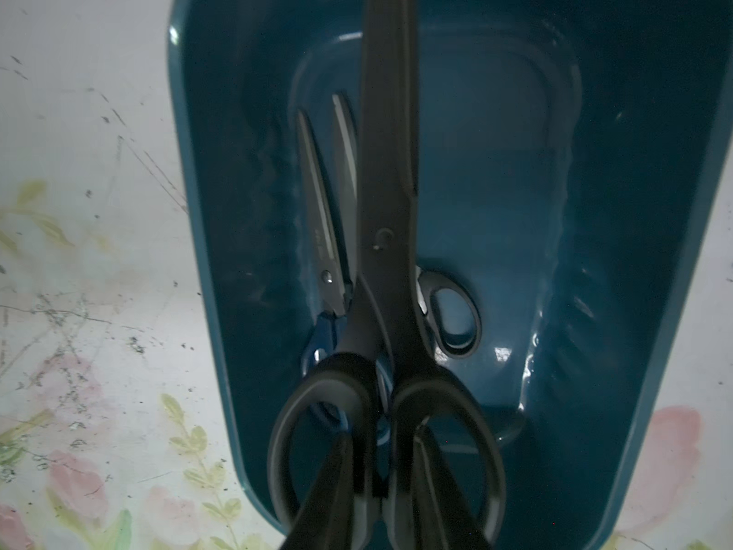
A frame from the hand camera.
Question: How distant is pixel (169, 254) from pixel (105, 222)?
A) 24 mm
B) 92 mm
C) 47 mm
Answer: C

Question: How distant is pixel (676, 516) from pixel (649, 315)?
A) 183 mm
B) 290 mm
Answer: A

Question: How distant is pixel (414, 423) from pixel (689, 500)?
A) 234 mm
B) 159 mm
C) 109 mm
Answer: A

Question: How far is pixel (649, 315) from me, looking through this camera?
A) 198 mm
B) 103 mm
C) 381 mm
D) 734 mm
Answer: B

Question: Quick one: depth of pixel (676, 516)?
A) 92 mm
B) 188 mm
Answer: B

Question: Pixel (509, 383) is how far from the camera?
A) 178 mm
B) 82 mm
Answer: A

